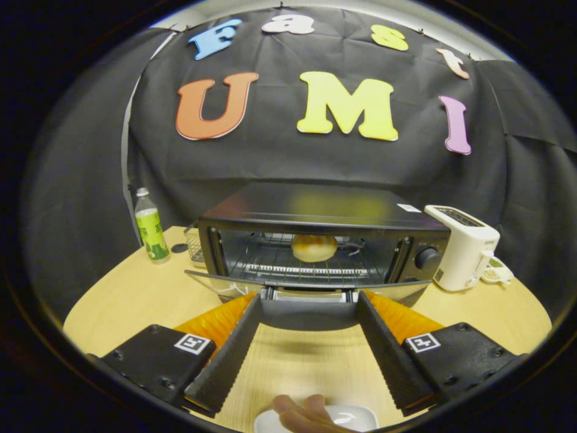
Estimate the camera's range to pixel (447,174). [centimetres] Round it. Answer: 56cm
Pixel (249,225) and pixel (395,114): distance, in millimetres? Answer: 680mm
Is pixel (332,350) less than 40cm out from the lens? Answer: Yes
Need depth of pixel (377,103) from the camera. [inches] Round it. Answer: 21in
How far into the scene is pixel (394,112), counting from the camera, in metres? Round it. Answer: 0.53m
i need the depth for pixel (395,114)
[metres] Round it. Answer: 0.53m
